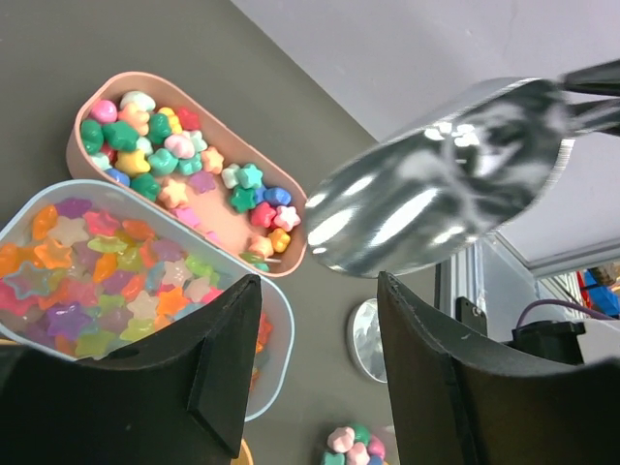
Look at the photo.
[INFO] point (524, 99) depth value: 13.5 cm.
[INFO] distance from camera to point (191, 447): 7.4 cm.
[INFO] point (481, 16) camera distance: 45.3 cm.
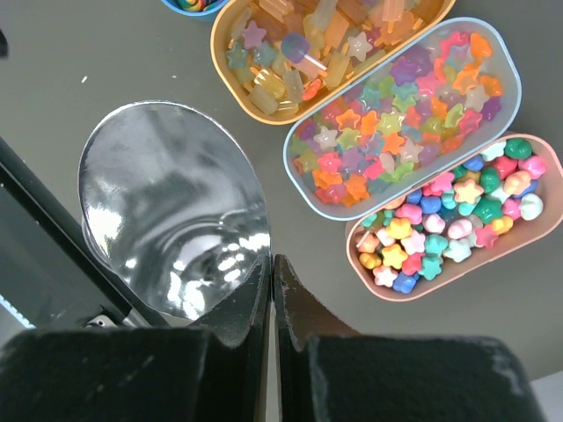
[INFO] point (58, 318) depth value: 43.3 cm.
[INFO] distance from camera to point (47, 54): 32.3 cm.
[INFO] point (259, 47) camera distance: 28.8 cm.
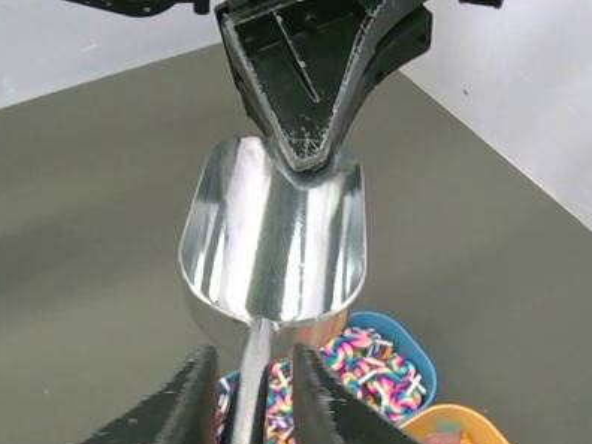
[INFO] point (392, 214) depth value: 63.8 cm.
[INFO] distance from camera to point (404, 256): 59.9 cm.
[INFO] point (15, 284) camera distance: 54.7 cm.
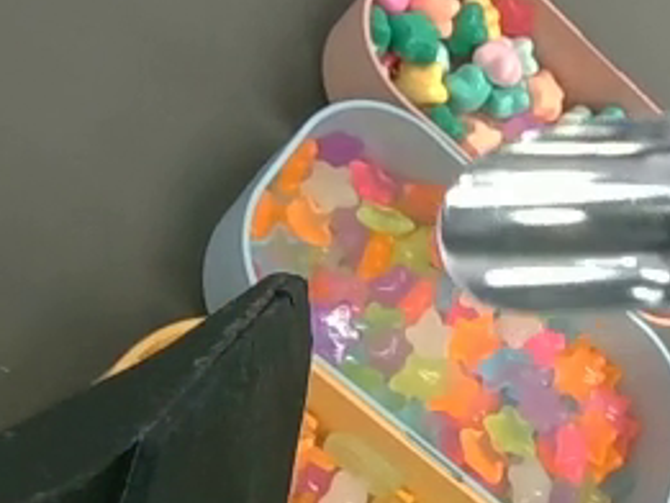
[INFO] point (286, 375) depth value: 13.7 cm.
[INFO] distance from camera to point (270, 332): 12.9 cm.
[INFO] point (517, 375) camera distance: 37.5 cm.
